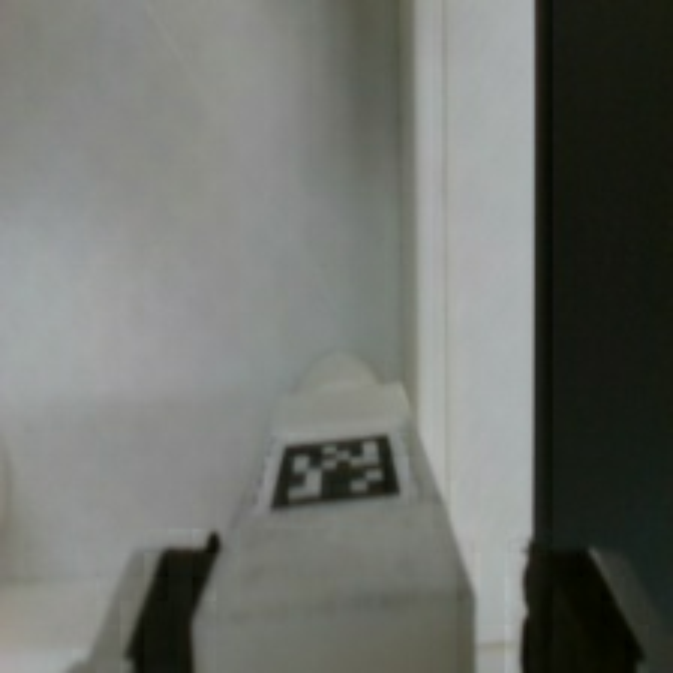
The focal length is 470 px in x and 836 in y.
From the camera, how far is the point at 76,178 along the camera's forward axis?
13.6 centimetres

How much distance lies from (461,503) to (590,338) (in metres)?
0.06

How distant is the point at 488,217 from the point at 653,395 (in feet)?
0.24

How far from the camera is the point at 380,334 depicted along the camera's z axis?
14.1 cm

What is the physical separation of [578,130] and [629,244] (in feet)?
0.08

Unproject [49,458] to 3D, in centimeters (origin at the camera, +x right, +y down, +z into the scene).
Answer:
(-8.7, 2.1, 14.2)

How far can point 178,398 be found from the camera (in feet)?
0.46

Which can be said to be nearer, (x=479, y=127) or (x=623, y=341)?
(x=479, y=127)

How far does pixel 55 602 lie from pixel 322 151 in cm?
10.4

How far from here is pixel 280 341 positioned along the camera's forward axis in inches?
5.54

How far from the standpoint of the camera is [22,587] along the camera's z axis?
0.470 ft

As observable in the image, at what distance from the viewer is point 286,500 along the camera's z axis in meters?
0.07

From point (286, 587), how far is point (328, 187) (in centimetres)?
8.9

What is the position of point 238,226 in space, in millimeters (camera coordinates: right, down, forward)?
(-30, -17, 138)

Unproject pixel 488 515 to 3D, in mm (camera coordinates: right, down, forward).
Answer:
(36, 25, 116)

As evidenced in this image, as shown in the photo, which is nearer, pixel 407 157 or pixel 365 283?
pixel 407 157

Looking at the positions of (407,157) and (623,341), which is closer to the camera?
(407,157)

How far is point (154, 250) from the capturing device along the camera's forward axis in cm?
13.8

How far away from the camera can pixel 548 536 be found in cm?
14.7

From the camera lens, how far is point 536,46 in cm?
13.5

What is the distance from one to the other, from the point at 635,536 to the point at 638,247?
0.164 ft
